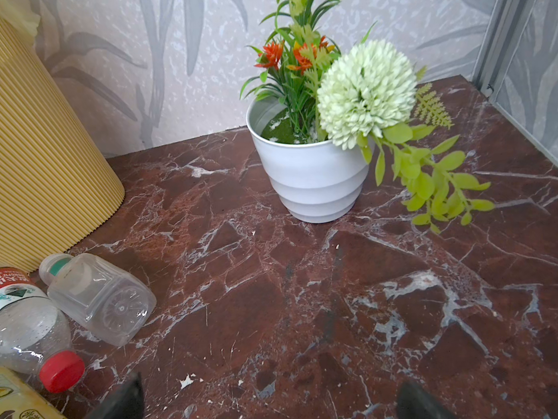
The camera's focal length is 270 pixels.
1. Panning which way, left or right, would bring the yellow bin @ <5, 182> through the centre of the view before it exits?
Left
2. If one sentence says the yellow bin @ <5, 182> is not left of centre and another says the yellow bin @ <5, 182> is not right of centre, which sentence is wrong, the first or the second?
The first
